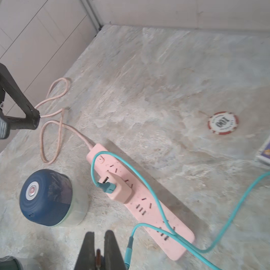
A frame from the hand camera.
A string stretched from the surface at (199, 259) to the dark blue grinder at (46, 197) would measure 22 cm.
Between the surface at (77, 223) and the dark blue grinder at (46, 197), the one that lies farther from the camera is the surface at (77, 223).
Between the surface at (204, 106) and the surface at (188, 225), the one that lies farther from the camera is the surface at (204, 106).
Seen from the camera, the surface at (78, 51) lies at a depth of 70 cm.
The photo places the surface at (112, 246) at a depth of 8 cm.
distance from the surface at (77, 223) to the surface at (204, 106) is roughly 32 cm
The depth of the surface at (199, 259) is 24 cm.
